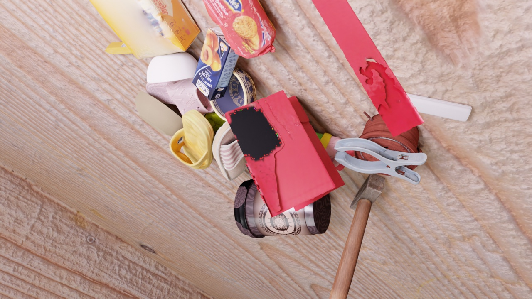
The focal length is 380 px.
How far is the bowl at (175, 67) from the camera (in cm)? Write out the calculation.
Edge pixels: (146, 72), (197, 64)
Real size ≈ 10.6 cm
Size in pixels = √((197 − 146)² + (72 − 64)²) = 52 px
Distance = focal length × real size ÷ size in pixels = 380 × 10.6 ÷ 52 = 77.5 cm
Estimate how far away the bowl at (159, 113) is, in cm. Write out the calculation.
Edge pixels: (137, 95), (181, 128)
Real size ≈ 14.1 cm
Size in pixels = √((181 − 137)² + (128 − 95)²) = 55 px
Distance = focal length × real size ÷ size in pixels = 380 × 14.1 ÷ 55 = 97.4 cm
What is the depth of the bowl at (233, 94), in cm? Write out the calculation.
Edge pixels: (250, 76), (219, 117)
Real size ≈ 10.6 cm
Size in pixels = √((250 − 219)² + (117 − 76)²) = 51 px
Distance = focal length × real size ÷ size in pixels = 380 × 10.6 ÷ 51 = 79.0 cm
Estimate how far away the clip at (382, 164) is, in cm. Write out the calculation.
Edge pixels: (336, 141), (424, 163)
Real size ≈ 17.0 cm
Size in pixels = √((424 − 336)² + (163 − 141)²) = 91 px
Distance = focal length × real size ÷ size in pixels = 380 × 17.0 ÷ 91 = 71.0 cm
